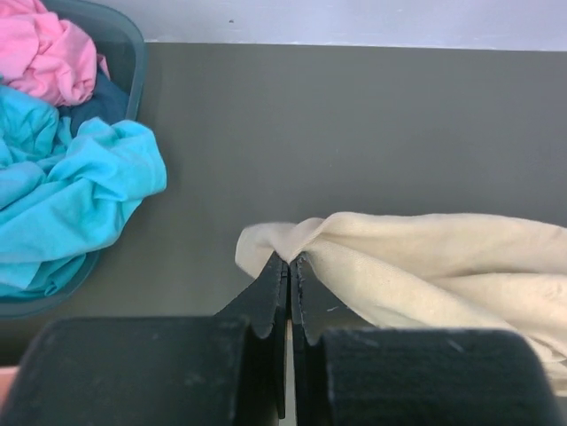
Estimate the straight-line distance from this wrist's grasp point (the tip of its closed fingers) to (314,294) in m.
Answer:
0.06

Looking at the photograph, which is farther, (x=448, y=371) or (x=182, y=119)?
(x=182, y=119)

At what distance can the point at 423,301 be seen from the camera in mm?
190

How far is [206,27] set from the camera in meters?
0.47

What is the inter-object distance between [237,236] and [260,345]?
38.6cm

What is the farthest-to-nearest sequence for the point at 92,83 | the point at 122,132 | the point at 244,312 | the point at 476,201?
the point at 476,201 > the point at 92,83 > the point at 122,132 > the point at 244,312

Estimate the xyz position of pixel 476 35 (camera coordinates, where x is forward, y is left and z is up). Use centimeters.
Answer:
(49.4, -27.2, 25.7)

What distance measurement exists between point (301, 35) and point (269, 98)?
0.10 metres

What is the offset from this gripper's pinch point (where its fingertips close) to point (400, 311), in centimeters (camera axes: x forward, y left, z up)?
(3.6, -5.9, -3.4)

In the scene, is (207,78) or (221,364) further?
(207,78)

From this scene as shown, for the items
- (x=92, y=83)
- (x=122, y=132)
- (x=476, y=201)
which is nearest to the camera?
(x=122, y=132)

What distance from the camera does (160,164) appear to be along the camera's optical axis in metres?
0.35

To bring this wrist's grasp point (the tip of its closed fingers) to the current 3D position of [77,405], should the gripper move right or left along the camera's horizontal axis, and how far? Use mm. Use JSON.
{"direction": "left", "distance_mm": 19}

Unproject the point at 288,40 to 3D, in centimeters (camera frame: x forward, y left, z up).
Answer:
(49.6, 0.0, 24.9)

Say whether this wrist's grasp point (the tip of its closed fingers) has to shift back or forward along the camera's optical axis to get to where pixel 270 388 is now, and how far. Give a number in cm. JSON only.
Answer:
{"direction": "back", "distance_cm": 8.8}

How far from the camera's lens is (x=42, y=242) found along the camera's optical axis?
281mm

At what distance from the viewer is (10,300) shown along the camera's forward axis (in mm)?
326

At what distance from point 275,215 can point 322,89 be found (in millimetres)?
194

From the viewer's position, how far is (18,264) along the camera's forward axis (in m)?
0.28

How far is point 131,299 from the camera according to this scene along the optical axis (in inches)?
15.71

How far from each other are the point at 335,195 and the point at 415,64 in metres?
0.24

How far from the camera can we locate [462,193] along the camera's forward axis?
0.46m

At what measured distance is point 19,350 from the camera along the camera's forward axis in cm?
37.9

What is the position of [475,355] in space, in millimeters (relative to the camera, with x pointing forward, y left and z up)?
(32, -17, -13)

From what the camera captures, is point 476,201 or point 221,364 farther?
point 476,201

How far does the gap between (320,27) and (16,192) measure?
1.338 feet

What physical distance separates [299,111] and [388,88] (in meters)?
0.13
